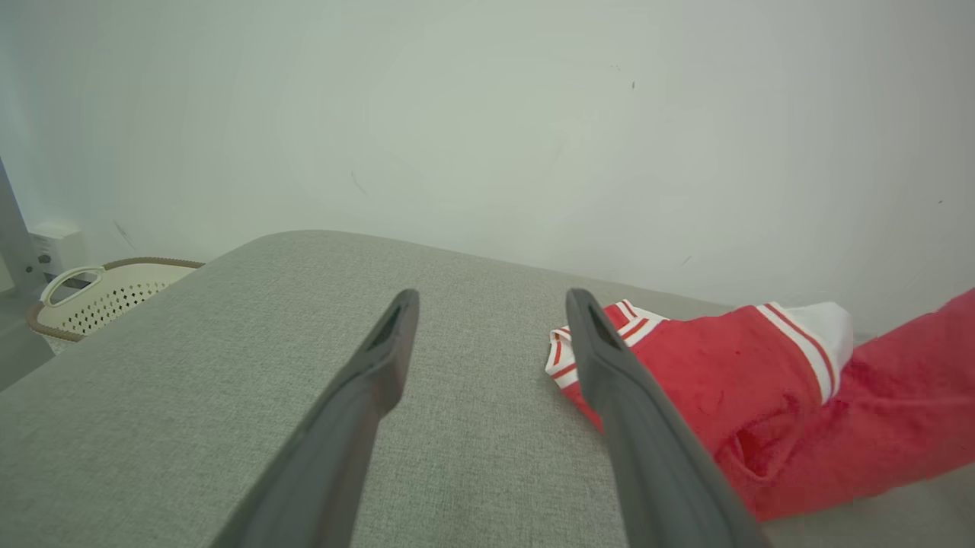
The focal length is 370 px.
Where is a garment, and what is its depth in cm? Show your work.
Position in the image: (752, 387)
Opposite edges: (790, 308), (794, 512)
Apparent span = √((794 − 790)² + (512 − 308)²) = 204 px
True span ≈ 11.4 cm
Depth = focal length × true span ÷ apparent span = 370 × 11.4 ÷ 204 = 20.7 cm
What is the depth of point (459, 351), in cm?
27.0
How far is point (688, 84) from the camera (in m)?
0.499
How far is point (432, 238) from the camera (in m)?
0.606
